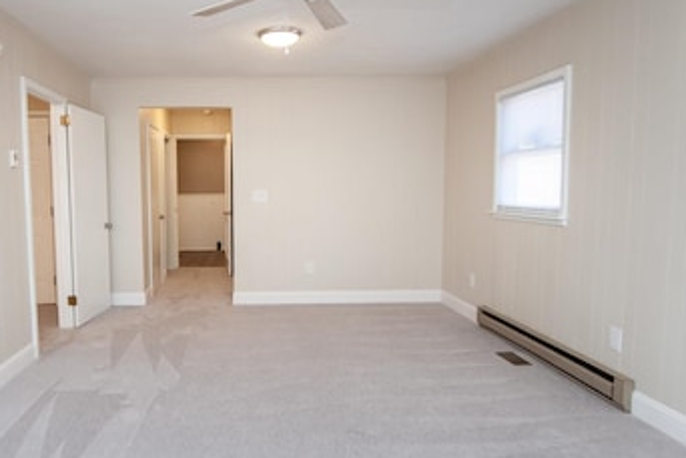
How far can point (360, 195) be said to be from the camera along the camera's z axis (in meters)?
5.44

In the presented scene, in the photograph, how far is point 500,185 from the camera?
4.63m

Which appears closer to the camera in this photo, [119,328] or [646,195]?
[646,195]

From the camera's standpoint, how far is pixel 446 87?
554 centimetres

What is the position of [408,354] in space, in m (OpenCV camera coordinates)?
(0.44, 0.95, 3.86)

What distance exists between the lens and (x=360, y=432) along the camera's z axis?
258cm

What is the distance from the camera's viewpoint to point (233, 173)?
16.9 ft

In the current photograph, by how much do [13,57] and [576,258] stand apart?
4.01 metres

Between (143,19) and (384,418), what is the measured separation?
2914mm

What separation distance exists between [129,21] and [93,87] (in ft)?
6.43

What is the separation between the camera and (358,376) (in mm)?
3352

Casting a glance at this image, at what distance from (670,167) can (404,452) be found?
197cm

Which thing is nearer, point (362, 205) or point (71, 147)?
point (71, 147)

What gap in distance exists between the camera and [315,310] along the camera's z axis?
5.11m

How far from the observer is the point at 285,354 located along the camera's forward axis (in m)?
3.70

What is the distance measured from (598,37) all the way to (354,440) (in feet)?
9.11

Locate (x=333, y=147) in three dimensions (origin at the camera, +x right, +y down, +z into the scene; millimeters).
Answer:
(-161, -862, 5327)

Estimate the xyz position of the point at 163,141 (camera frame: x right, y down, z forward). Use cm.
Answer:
(-253, -121, 645)

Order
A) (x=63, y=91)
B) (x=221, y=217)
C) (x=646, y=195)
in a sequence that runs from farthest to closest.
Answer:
(x=221, y=217) → (x=63, y=91) → (x=646, y=195)

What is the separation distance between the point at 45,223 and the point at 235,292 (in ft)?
7.28

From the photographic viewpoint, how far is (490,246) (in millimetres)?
4726

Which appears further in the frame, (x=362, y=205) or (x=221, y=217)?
(x=221, y=217)

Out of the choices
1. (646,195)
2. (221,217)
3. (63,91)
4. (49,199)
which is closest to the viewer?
(646,195)
